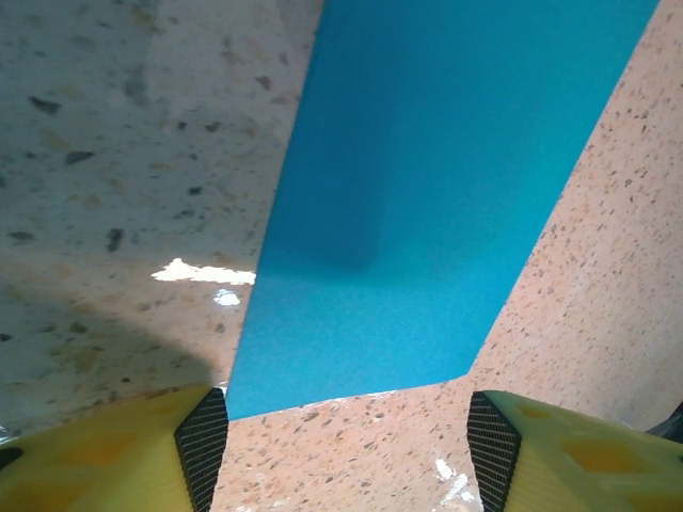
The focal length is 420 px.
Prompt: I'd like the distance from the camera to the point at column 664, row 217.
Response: It's 18.8 cm away.

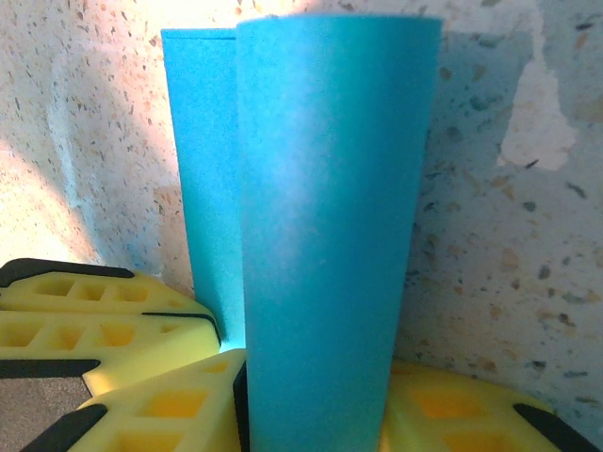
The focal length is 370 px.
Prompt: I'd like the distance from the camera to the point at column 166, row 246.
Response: It's 13.0 cm away.

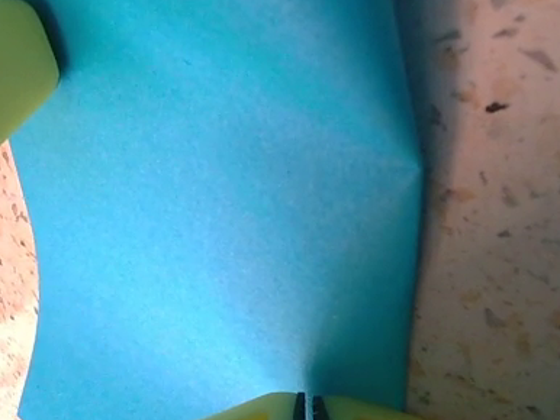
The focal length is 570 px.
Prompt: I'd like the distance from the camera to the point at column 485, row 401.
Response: It's 7.1 cm away.

